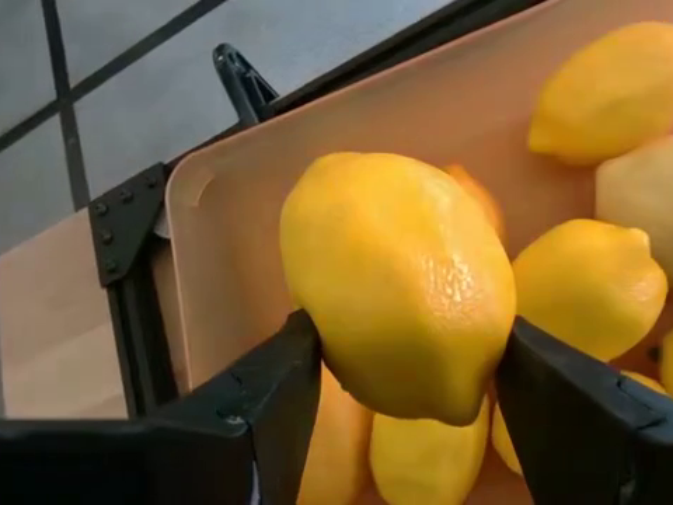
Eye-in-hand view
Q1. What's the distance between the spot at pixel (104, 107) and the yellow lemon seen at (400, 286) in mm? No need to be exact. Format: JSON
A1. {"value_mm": 1771}

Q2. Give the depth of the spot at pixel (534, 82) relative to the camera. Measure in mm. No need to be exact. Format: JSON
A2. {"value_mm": 211}

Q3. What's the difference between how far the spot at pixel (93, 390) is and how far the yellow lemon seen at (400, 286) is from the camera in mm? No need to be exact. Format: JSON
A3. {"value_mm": 202}

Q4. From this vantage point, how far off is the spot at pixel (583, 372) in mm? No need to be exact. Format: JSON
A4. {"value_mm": 72}

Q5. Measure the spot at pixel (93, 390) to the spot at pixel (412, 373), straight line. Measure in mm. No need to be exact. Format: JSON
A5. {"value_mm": 268}

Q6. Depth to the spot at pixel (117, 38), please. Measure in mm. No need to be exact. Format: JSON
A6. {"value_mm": 1640}

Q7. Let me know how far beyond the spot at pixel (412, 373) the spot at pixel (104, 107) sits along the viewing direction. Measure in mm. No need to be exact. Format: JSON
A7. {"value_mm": 1493}

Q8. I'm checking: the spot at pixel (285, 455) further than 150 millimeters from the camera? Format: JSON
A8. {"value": false}

